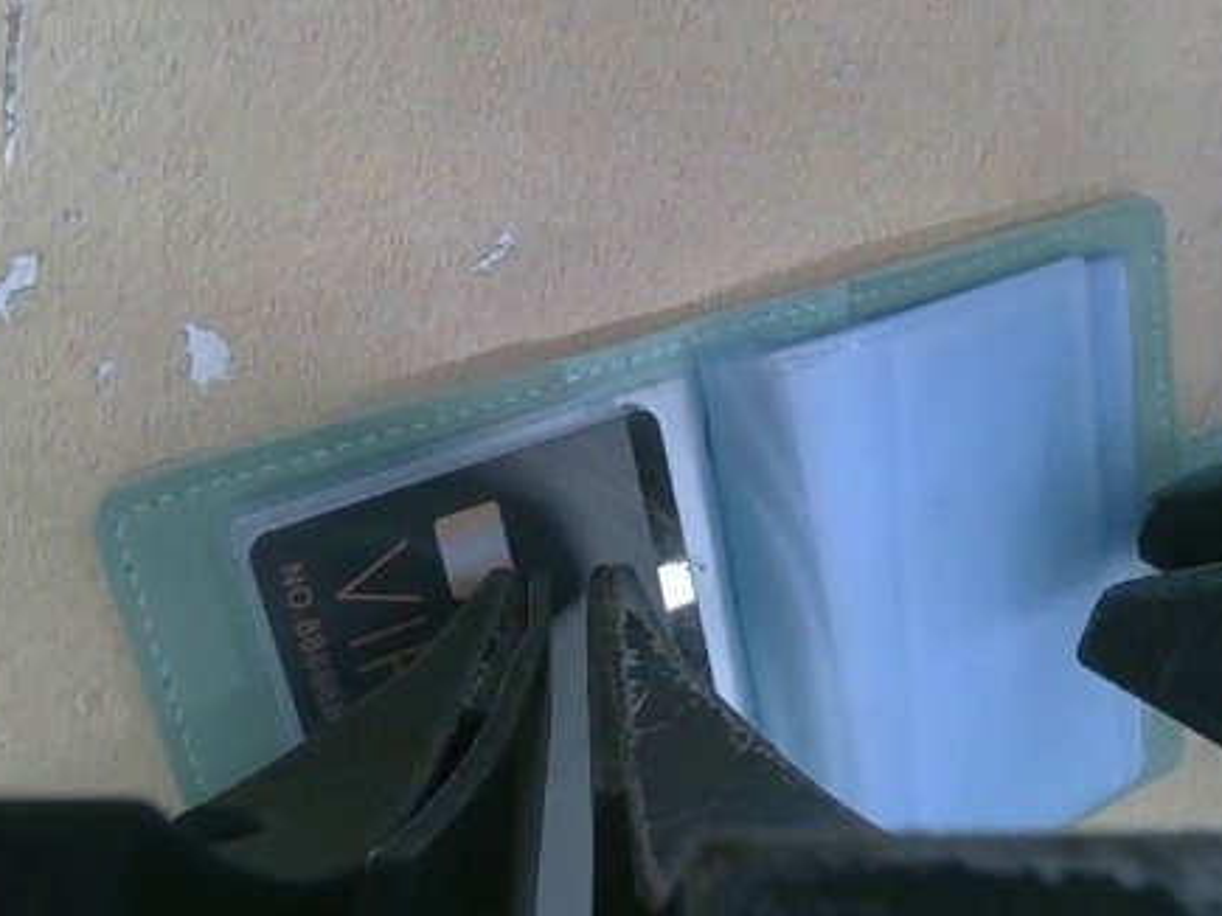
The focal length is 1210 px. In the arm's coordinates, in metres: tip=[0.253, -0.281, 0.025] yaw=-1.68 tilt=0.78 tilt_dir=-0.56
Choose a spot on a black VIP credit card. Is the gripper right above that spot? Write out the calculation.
Black VIP credit card: at (557, 507)
Spot straight below the gripper: (529, 564)
Gap right in the image: about 0.001 m
Gap up in the image: about 0.009 m
Image right, in the arm's axes = (cos(yaw), sin(yaw)) = (cos(-1.68), sin(-1.68)) = (-0.109, -0.994)
Image up, in the arm's axes = (-sin(yaw), cos(yaw)) = (0.994, -0.109)
Move = gap right * image right + gap up * image up = 0.001 * (-0.109, -0.994) + 0.009 * (0.994, -0.109) = (0.009, -0.002) m
Target = tip + move = (0.253, -0.281) + (0.009, -0.002) = (0.262, -0.283) m
Length of the move = sqrt(0.009^2 + (-0.002)^2) = 0.009 m
Lined up (within 0.02 m)? 0.009 < 0.02, so yes
